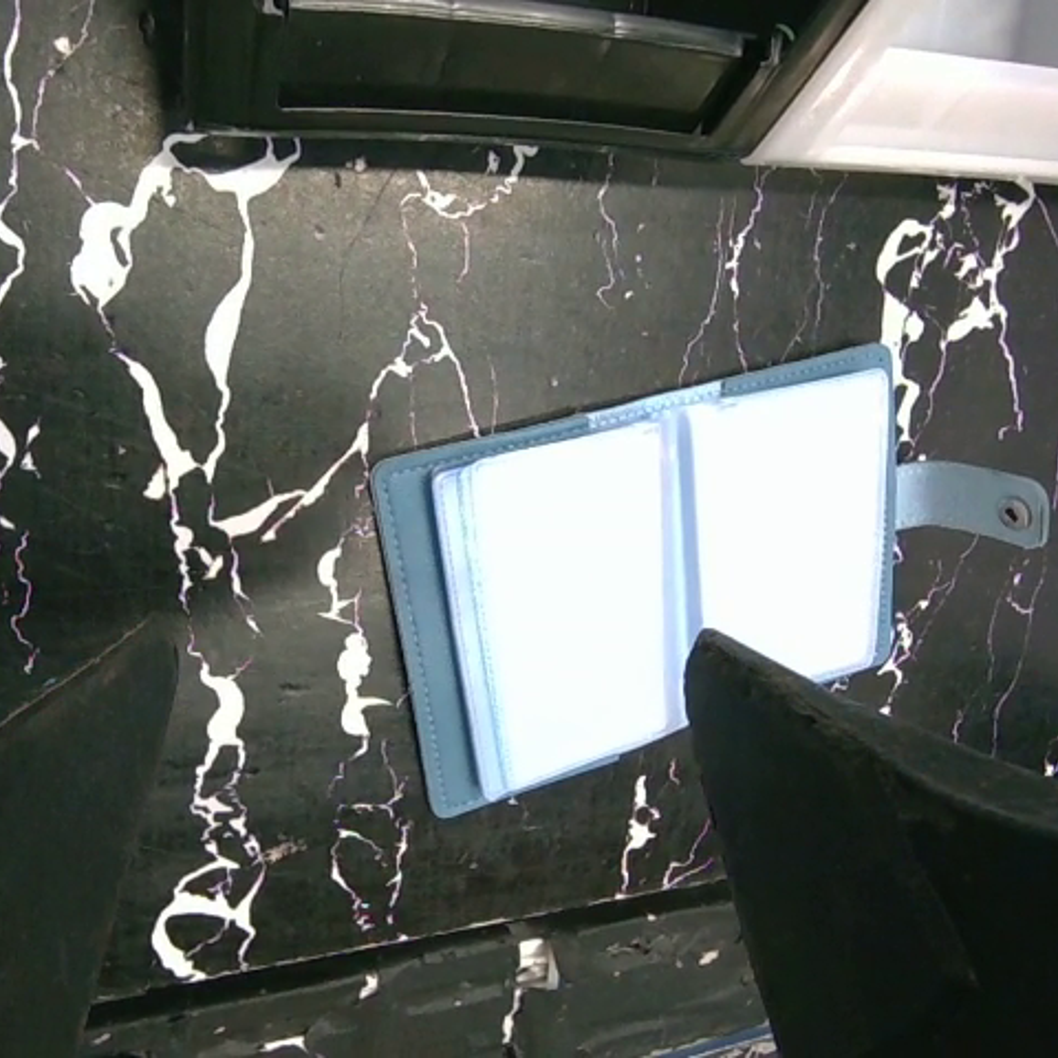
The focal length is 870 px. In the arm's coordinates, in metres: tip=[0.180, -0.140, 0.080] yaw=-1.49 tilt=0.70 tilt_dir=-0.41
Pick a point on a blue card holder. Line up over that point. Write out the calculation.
Blue card holder: pixel (424, 490)
Where the gripper would land: (327, 544)
Gap right in the picture ≈ 0.023 m
Gap up in the picture ≈ 0.012 m
Picture right, in the arm's axes = (cos(yaw), sin(yaw)) = (cos(-1.49), sin(-1.49)) = (0.081, -0.997)
Picture up, in the arm's axes = (-sin(yaw), cos(yaw)) = (0.997, 0.081)
Move = gap right * picture right + gap up * picture up = 0.023 * (0.081, -0.997) + 0.012 * (0.997, 0.081) = (0.014, -0.022) m
Goal = tip + move = (0.180, -0.140) + (0.014, -0.022) = (0.194, -0.162) m
Length of the move = sqrt(0.014^2 + (-0.022)^2) = 0.026 m
Lined up to begin with (within 0.02 m)? 0.026 >= 0.02, so no
